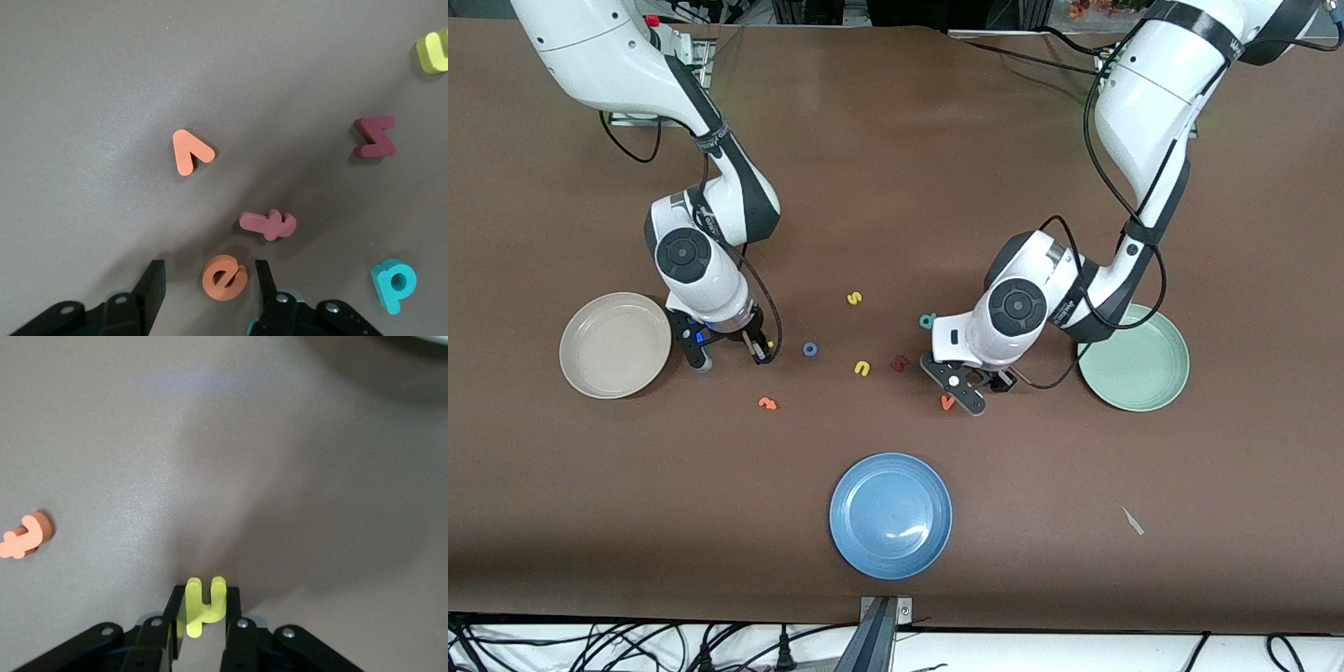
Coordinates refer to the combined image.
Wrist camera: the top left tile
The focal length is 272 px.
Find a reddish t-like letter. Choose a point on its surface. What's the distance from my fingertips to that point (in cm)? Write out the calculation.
Where the fingertips would meet: at (209, 273), depth ≈ 16.4 cm
Reddish t-like letter: at (269, 225), depth ≈ 16.0 cm
Forward = object depth - fingertip depth = 16.0 - 16.4 = -0.4 cm
Right of the fingertips ≈ 3.6 cm
Down from the fingertips ≈ -3.0 cm
Total distance = √(forward² + right² + down²) = √((-0.4)² + 3.6² + (-3.0)²) = 4.7 cm
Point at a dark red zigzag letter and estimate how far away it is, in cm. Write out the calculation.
Location: (376, 137)
Edges: (374, 116), (374, 158)
Size in pixels = 158 - 116 = 42 px
Physical size ≈ 2.4 cm
Distance from the camera = focal length · physical size / size in pixels = 272 · 2.4 / 42 = 15.5 cm
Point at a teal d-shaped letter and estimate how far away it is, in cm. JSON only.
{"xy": [394, 283], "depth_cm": 17.7}
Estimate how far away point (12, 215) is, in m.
0.154
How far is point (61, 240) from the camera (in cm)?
15.8
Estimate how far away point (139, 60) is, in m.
0.152
